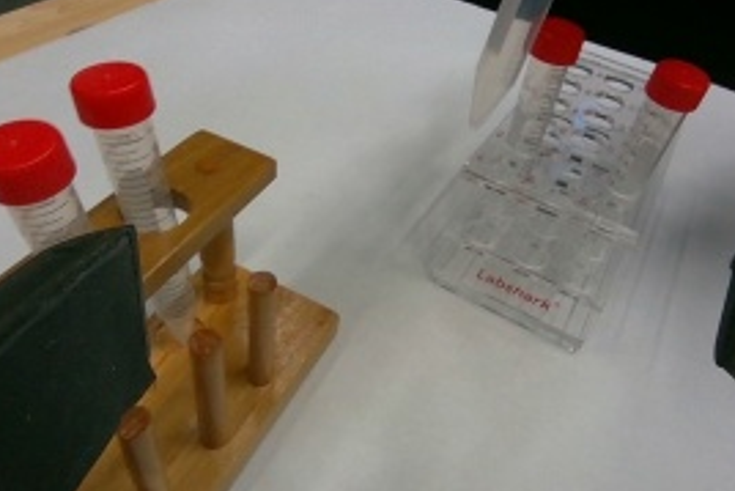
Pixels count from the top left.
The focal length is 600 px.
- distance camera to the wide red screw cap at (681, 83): 21.9 cm
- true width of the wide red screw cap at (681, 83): 2.1 cm
